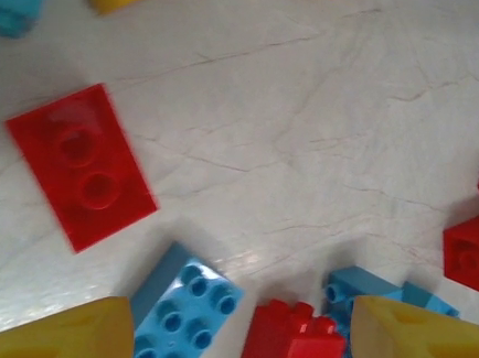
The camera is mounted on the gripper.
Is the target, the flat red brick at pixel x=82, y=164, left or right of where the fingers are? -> Left
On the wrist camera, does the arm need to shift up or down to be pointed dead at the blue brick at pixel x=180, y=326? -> Down
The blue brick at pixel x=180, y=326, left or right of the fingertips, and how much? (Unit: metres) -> 0.022 m left
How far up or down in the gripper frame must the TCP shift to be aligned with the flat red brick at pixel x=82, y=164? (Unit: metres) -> 0.009 m up
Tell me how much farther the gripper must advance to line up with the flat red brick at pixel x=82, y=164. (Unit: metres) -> About 0.056 m
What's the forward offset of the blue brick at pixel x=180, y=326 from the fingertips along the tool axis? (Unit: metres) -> About 0.050 m
